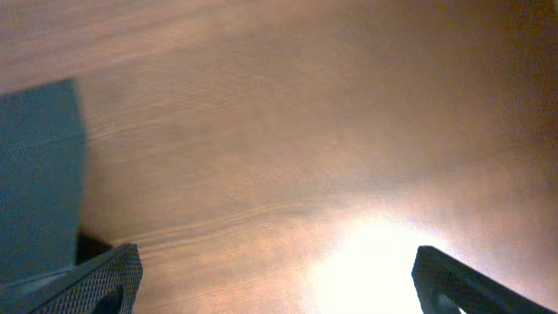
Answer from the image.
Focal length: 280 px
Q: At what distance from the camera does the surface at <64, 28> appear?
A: Somewhere near 39.3 cm.
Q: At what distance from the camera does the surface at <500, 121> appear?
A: Somewhere near 40.4 cm.
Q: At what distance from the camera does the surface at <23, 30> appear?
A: Somewhere near 39.1 cm.
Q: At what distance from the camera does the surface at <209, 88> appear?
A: Somewhere near 39.4 cm.
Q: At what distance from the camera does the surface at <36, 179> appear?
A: Somewhere near 35.7 cm.
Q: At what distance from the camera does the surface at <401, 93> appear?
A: Somewhere near 40.1 cm.
